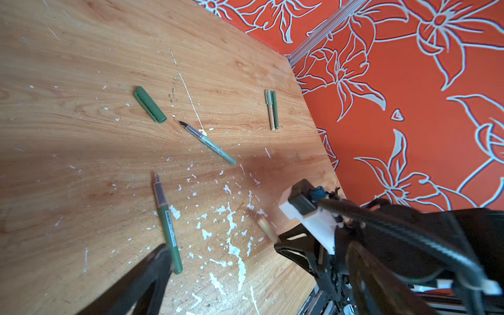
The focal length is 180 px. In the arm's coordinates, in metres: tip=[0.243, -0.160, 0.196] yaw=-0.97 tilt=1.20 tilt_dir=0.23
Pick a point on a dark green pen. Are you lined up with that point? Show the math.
Dark green pen: at (166, 221)
Where the gripper would land if it went straight down: (152, 266)
Offset right in the picture ≈ 0.000 m
Offset up in the picture ≈ 0.046 m
Picture right, in the arm's axes = (cos(yaw), sin(yaw)) = (cos(-0.97), sin(-0.97)) = (0.565, -0.825)
Picture up, in the arm's axes = (-sin(yaw), cos(yaw)) = (0.825, 0.565)
Move = offset right × picture right + offset up × picture up = 0.000 × (0.565, -0.825) + 0.046 × (0.825, 0.565) = (0.038, 0.026) m
Target = tip + move = (0.243, -0.160) + (0.038, 0.026) = (0.281, -0.134) m
Length of the move = √(0.038² + 0.026²) = 0.046 m
Lined up (within 0.02 m)? 0.046 ≥ 0.02, so no
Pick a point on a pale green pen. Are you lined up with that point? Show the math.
Pale green pen: at (207, 142)
Where the gripper would land if it went straight down: (152, 266)
Offset right in the picture ≈ 0.036 m
Offset up in the picture ≈ 0.179 m
Picture right, in the arm's axes = (cos(yaw), sin(yaw)) = (cos(-0.97), sin(-0.97)) = (0.565, -0.825)
Picture up, in the arm's axes = (-sin(yaw), cos(yaw)) = (0.825, 0.565)
Move = offset right × picture right + offset up × picture up = 0.036 × (0.565, -0.825) + 0.179 × (0.825, 0.565) = (0.168, 0.071) m
Target = tip + move = (0.243, -0.160) + (0.168, 0.071) = (0.411, -0.089) m
Length of the move = √(0.168² + 0.071²) = 0.182 m
Lined up (within 0.02 m)? 0.182 ≥ 0.02, so no
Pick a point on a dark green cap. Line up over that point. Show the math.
Dark green cap: at (149, 107)
Where the gripper would land if it went straight down: (152, 266)
Offset right in the picture ≈ -0.065 m
Offset up in the picture ≈ 0.192 m
Picture right, in the arm's axes = (cos(yaw), sin(yaw)) = (cos(-0.97), sin(-0.97)) = (0.565, -0.825)
Picture up, in the arm's axes = (-sin(yaw), cos(yaw)) = (0.825, 0.565)
Move = offset right × picture right + offset up × picture up = -0.065 × (0.565, -0.825) + 0.192 × (0.825, 0.565) = (0.122, 0.162) m
Target = tip + move = (0.243, -0.160) + (0.122, 0.162) = (0.365, 0.002) m
Length of the move = √(0.122² + 0.162²) = 0.203 m
Already lined up (within 0.02 m)? 0.203 ≥ 0.02, so no
